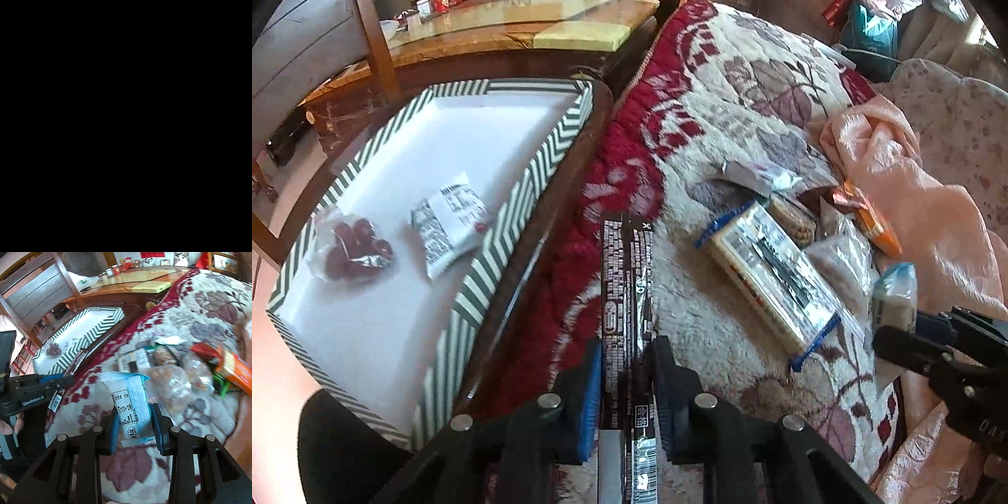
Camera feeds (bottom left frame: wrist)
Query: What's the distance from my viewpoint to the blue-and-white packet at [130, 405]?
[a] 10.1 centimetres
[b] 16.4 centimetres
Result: a
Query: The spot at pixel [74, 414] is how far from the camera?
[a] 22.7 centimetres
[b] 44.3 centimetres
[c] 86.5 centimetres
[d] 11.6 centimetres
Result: a
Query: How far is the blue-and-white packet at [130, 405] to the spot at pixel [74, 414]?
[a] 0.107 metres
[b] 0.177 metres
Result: b
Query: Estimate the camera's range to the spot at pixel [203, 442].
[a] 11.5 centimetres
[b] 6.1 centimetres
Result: b
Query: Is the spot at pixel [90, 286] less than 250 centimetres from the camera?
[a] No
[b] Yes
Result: b
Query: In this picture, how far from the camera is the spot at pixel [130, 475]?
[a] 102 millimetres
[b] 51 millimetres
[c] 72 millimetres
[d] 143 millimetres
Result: d
